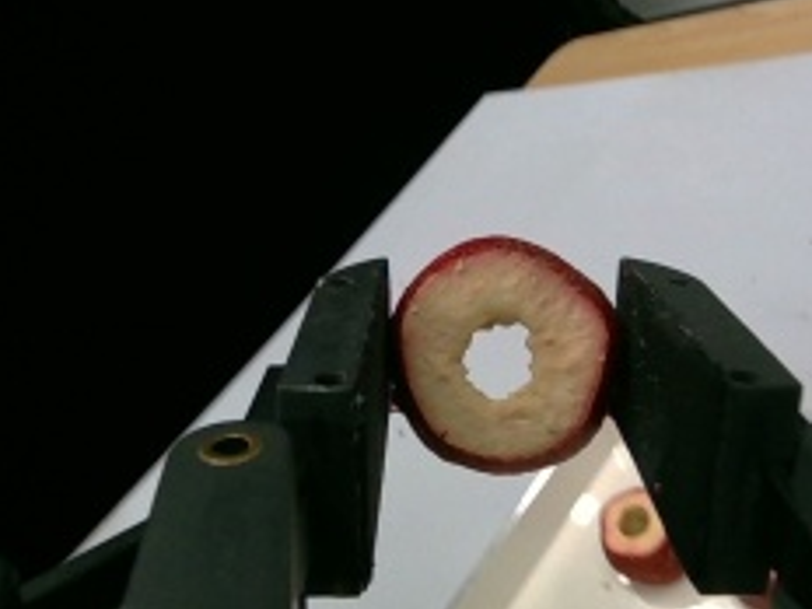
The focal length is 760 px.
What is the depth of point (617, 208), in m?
0.422
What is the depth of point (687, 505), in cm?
7.7
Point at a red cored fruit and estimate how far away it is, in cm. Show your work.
Pixel: (495, 281)
Edge pixels: (505, 236), (505, 470)
Apparent size = 470 - 236 = 234 px
True size ≈ 2.5 cm
Depth = focal length · true size / apparent size = 760 · 2.5 / 234 = 8.1 cm
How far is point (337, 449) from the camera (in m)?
0.070
